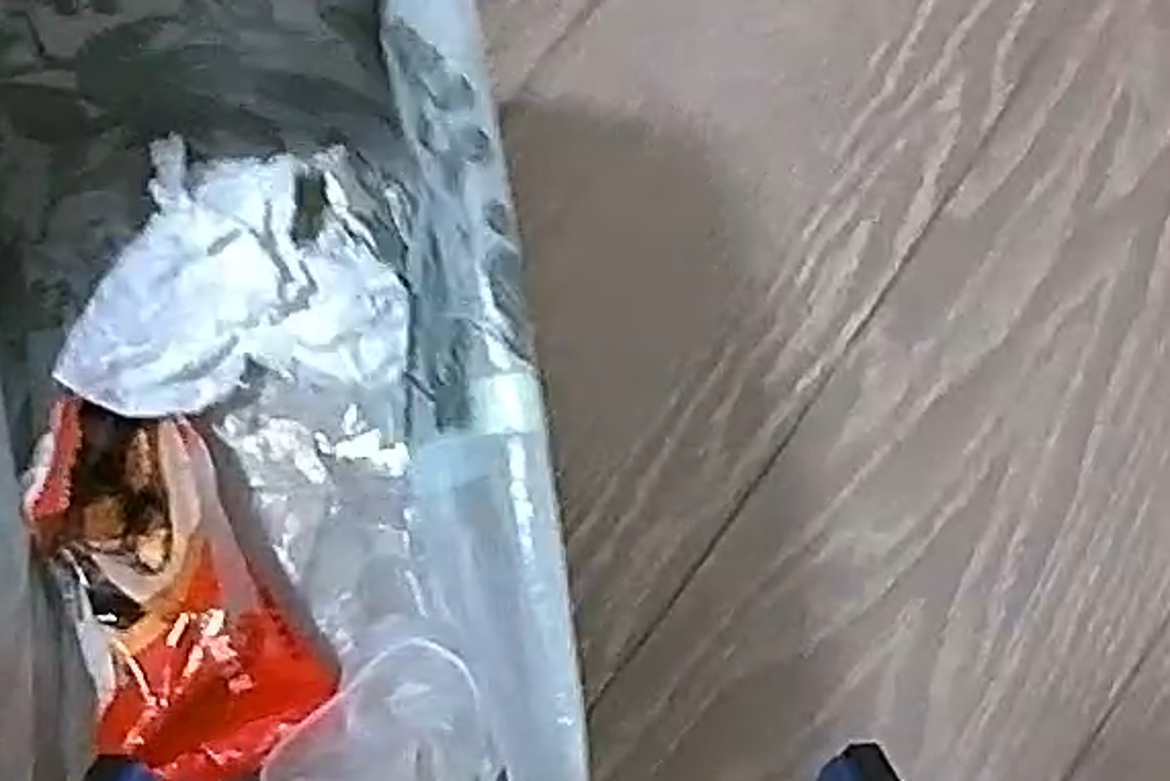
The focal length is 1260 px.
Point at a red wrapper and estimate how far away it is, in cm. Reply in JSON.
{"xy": [199, 667], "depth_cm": 41.6}
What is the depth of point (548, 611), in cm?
23.6
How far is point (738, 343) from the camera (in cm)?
45.3
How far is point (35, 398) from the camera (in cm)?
44.2
